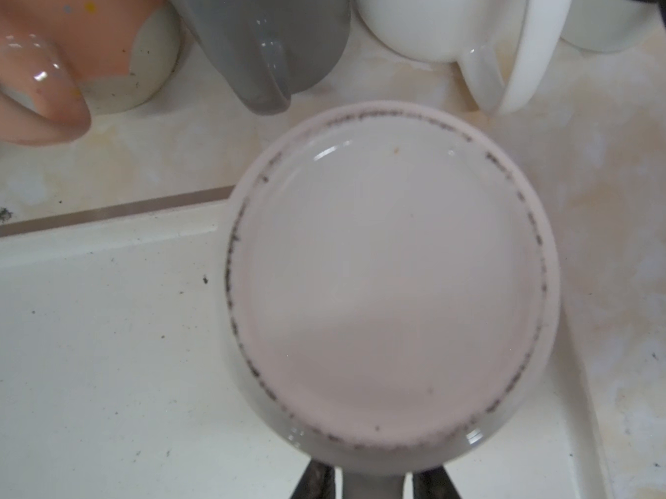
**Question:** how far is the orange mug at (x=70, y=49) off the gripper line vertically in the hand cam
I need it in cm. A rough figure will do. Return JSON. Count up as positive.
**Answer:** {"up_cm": 10}

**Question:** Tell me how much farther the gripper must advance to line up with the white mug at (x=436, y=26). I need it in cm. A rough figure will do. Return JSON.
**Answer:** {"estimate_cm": 11}

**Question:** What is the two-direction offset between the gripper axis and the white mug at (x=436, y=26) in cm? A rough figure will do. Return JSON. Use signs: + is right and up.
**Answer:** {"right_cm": 3, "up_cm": 11}

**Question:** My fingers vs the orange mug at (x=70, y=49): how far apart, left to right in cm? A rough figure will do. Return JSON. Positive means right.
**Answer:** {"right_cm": -11}

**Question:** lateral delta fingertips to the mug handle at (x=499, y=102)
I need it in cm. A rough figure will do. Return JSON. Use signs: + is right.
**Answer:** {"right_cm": 6}

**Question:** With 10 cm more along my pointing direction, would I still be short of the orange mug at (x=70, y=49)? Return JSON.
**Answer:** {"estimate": false}

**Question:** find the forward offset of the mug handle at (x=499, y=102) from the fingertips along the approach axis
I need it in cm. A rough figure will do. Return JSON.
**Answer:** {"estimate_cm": 9}

